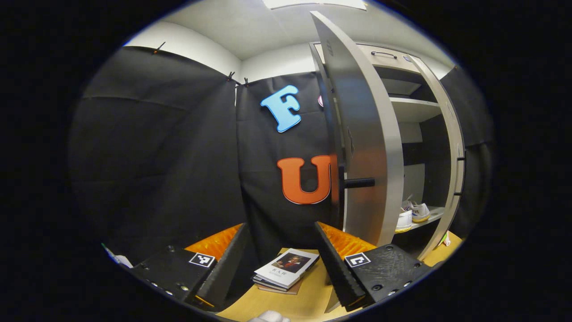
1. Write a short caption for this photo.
Gripper near books and an open cabinet
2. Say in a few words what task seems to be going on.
Reaching toward a stack of books
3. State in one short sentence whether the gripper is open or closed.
The gripper is open.
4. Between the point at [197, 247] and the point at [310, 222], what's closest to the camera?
point at [197, 247]
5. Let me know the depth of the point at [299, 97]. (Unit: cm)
92.2
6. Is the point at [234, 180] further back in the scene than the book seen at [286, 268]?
yes
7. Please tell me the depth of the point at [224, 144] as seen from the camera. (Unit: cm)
86.8
